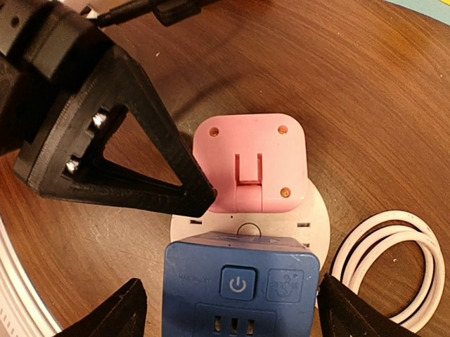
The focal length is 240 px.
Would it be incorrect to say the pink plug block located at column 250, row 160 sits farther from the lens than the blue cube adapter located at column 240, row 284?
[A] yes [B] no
[B]
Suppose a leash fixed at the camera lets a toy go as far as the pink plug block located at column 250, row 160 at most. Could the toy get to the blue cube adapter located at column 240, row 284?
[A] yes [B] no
[A]
